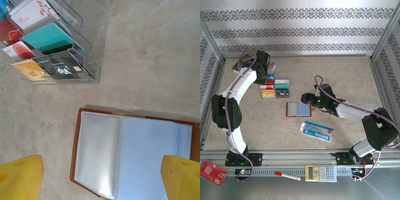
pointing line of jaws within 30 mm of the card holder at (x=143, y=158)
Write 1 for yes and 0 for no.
0
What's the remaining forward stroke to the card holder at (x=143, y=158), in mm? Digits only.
52
